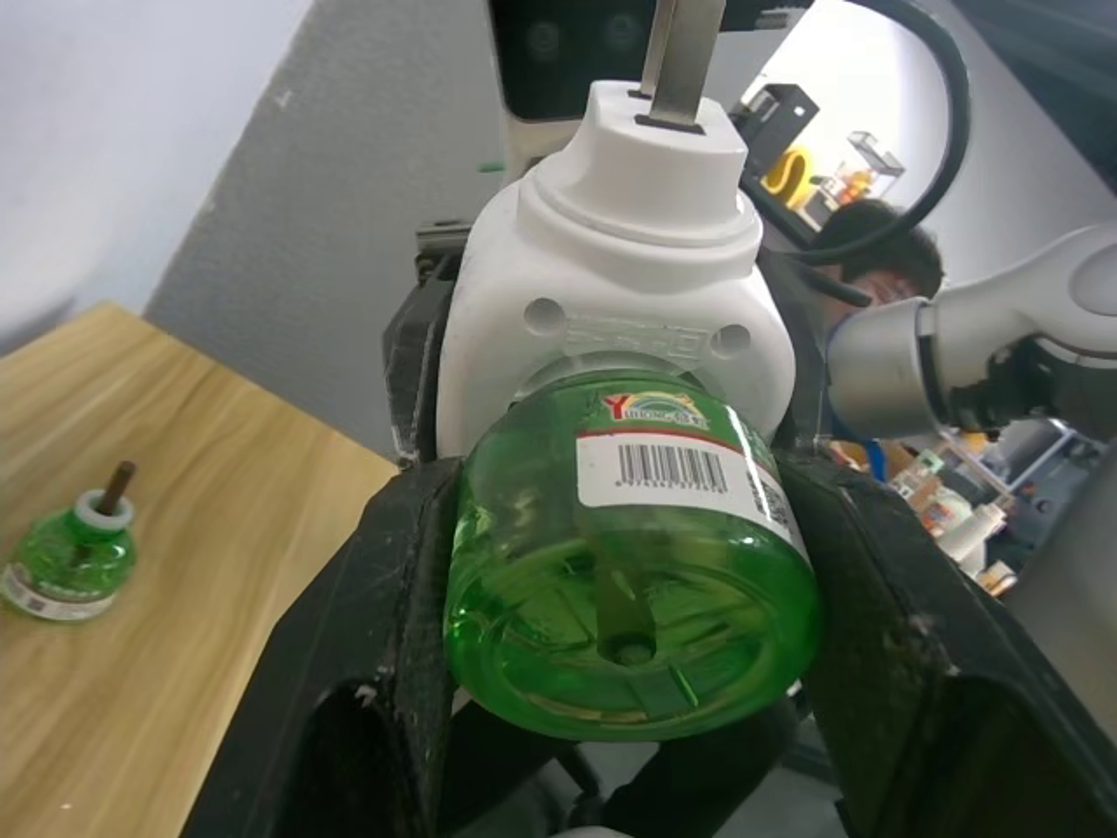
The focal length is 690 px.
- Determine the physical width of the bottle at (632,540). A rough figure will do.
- 4 centimeters or so.
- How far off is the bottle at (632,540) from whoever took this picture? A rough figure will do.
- Roughly 7 centimeters from the viewpoint.
